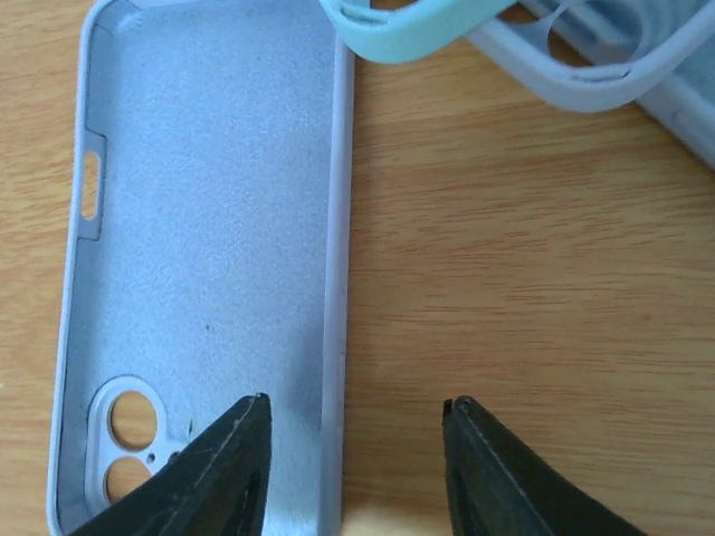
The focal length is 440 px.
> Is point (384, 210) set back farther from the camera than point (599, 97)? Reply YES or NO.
YES.
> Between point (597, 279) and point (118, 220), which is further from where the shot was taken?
Point (118, 220).
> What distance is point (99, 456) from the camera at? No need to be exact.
0.12 metres.
